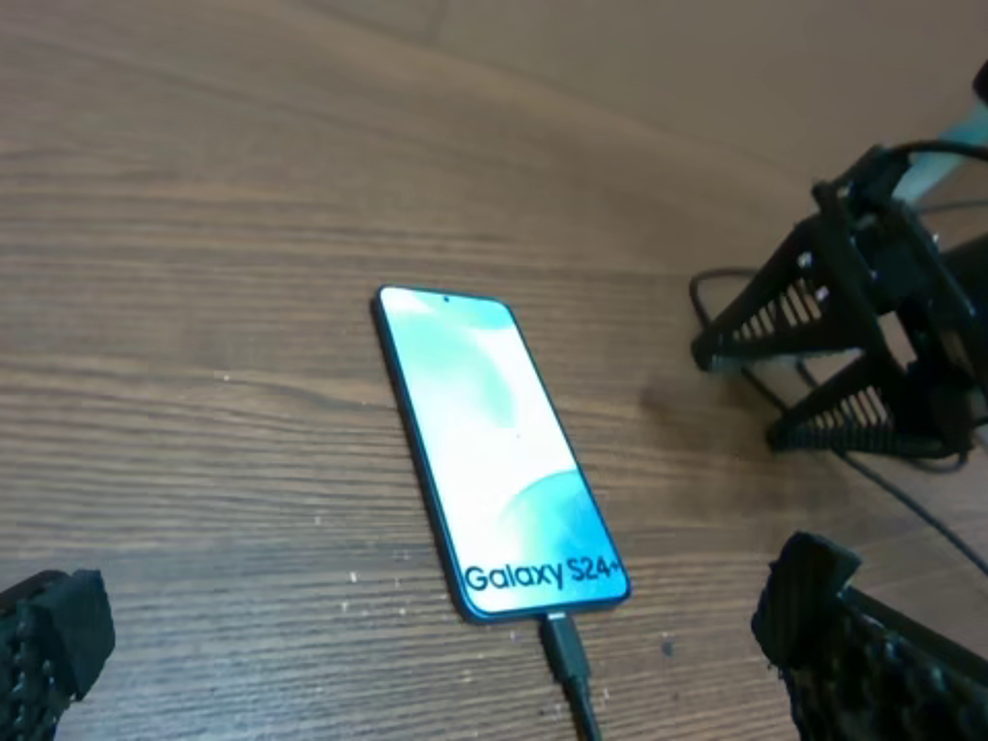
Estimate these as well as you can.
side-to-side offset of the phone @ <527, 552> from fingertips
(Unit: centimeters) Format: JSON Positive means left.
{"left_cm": -4.3}
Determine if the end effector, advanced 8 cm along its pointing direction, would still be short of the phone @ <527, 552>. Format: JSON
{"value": true}
